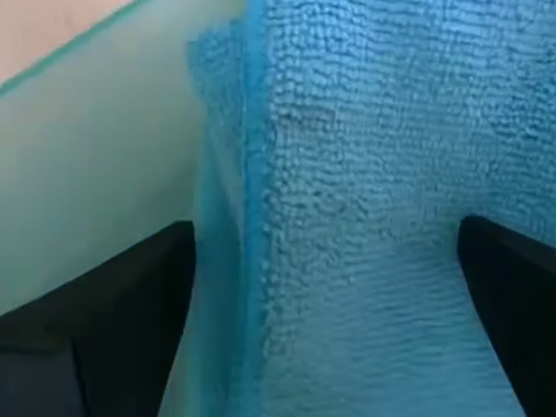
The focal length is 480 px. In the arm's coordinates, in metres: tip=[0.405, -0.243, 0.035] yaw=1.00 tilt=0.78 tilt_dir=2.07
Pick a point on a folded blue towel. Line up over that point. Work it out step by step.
Folded blue towel: at (439, 168)
Where the gripper would land: (325, 241)
Error right in the picture: about 0.014 m
Error up in the picture: about 0.012 m
Picture right, in the arm's axes = (cos(yaw), sin(yaw)) = (cos(1.00), sin(1.00)) = (0.540, 0.841)
Picture up, in the arm's axes = (-sin(yaw), cos(yaw)) = (-0.841, 0.540)
Move = error right * picture right + error up * picture up = 0.014 * (0.540, 0.841) + 0.012 * (-0.841, 0.540) = (-0.003, 0.018) m
Target = tip + move = (0.405, -0.243) + (-0.003, 0.018) = (0.402, -0.225) m
Length of the move = sqrt((-0.003)^2 + 0.018^2) = 0.018 m
Lined up before the move (within 0.02 m)? 0.018 < 0.02, so yes
